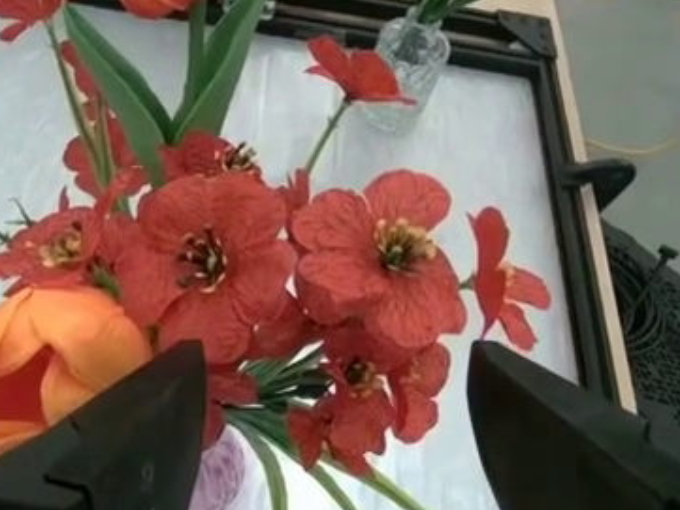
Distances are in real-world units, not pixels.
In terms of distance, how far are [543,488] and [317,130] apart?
0.519m

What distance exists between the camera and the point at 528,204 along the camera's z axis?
0.584m

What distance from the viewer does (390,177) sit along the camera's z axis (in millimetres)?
123

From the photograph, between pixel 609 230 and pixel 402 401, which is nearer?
pixel 402 401

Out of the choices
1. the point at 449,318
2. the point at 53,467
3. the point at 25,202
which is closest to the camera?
the point at 53,467

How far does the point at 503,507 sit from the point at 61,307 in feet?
0.253

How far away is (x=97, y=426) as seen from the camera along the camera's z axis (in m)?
0.069

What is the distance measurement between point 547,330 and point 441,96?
0.857 ft

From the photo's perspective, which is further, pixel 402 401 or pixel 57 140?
pixel 57 140

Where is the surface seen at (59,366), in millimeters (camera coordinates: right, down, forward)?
(-45, 18, 92)

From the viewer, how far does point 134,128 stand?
16.6cm

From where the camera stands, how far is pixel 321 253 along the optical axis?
0.376 ft

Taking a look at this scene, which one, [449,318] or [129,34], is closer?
[449,318]

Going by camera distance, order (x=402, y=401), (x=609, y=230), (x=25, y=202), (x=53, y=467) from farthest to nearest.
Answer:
(x=609, y=230) → (x=25, y=202) → (x=402, y=401) → (x=53, y=467)

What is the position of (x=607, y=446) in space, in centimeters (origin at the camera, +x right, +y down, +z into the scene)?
(3.0, 2.2, 7.0)

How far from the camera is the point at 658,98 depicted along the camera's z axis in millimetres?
2096

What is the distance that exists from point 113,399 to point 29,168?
0.482m

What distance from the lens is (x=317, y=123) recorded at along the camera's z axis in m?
0.583

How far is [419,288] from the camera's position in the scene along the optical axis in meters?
0.115

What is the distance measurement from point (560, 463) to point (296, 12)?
0.625 meters

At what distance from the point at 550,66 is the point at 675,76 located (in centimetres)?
180.7

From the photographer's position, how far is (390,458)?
0.433 m

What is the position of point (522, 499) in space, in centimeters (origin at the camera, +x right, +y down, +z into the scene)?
(2.5, 3.5, 8.8)
